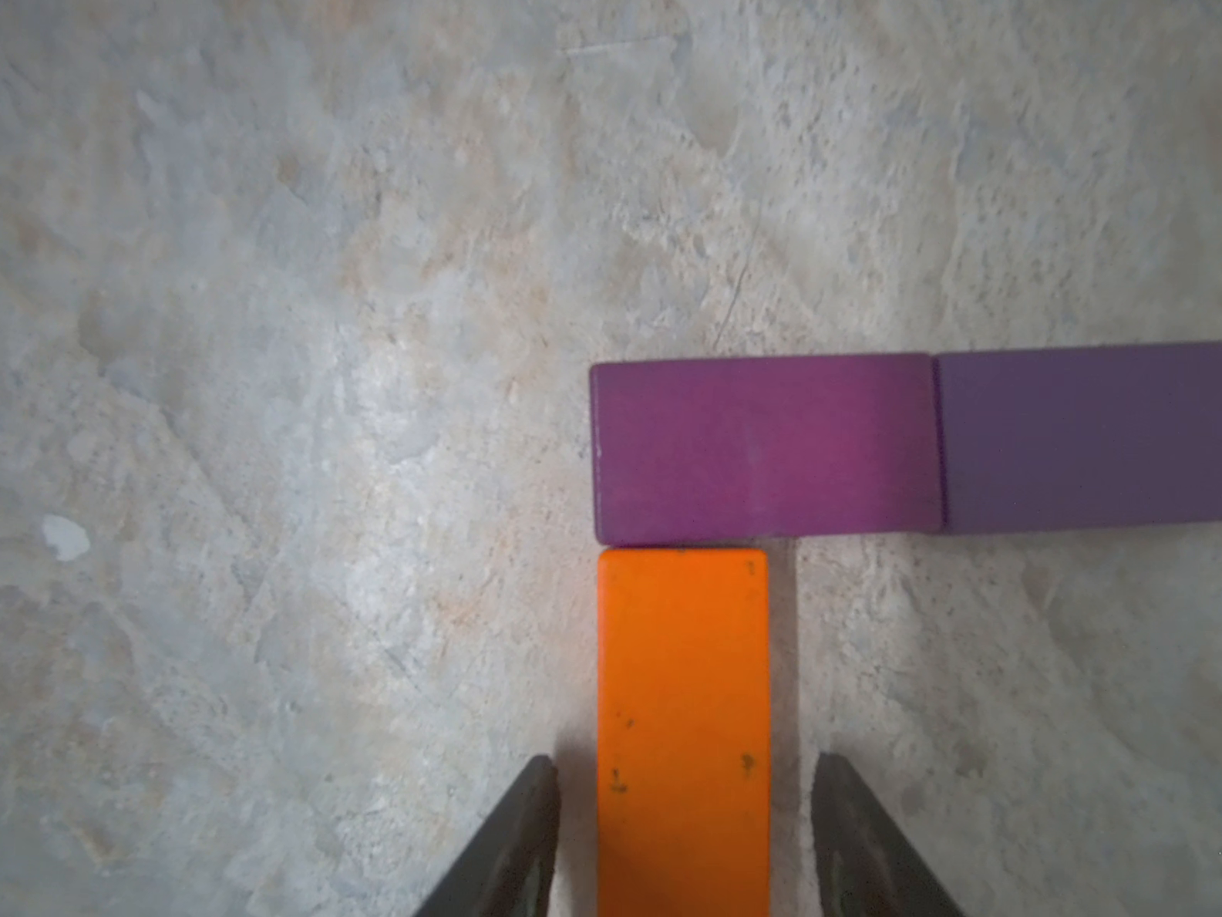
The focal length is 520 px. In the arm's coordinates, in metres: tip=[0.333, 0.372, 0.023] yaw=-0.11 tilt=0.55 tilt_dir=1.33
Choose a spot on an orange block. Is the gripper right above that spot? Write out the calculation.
Orange block: pixel (682, 713)
Where the gripper would land: (686, 778)
Gap right in the image ≈ -0.002 m
Gap up in the image ≈ 0.014 m
Image right, in the arm's axes = (cos(yaw), sin(yaw)) = (cos(-0.11), sin(-0.11)) = (0.994, -0.110)
Image up, in the arm's axes = (-sin(yaw), cos(yaw)) = (0.110, 0.994)
Move = gap right × image right + gap up × image up = -0.002 × (0.994, -0.110) + 0.014 × (0.110, 0.994) = (0.000, 0.014) m
Goal = tip + move = (0.333, 0.372) + (0.000, 0.014) = (0.333, 0.386) m
Distance to move = √(0.000² + 0.014²) = 0.014 m
Lined up (within 0.02 m)? 0.014 < 0.02, so yes
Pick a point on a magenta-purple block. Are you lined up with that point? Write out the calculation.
Magenta-purple block: pixel (766, 448)
Where the gripper would land: (686, 778)
Gap right in the image ≈ 0.013 m
Gap up in the image ≈ 0.056 m
Image right, in the arm's axes = (cos(yaw), sin(yaw)) = (cos(-0.11), sin(-0.11)) = (0.994, -0.110)
Image up, in the arm's axes = (-sin(yaw), cos(yaw)) = (0.110, 0.994)
Move = gap right × image right + gap up × image up = 0.013 × (0.994, -0.110) + 0.056 × (0.110, 0.994) = (0.019, 0.054) m
Goal = tip + move = (0.333, 0.372) + (0.019, 0.054) = (0.352, 0.426) m
Distance to move = √(0.019² + 0.054²) = 0.057 m
Lined up (within 0.02 m)? 0.057 ≥ 0.02, so no
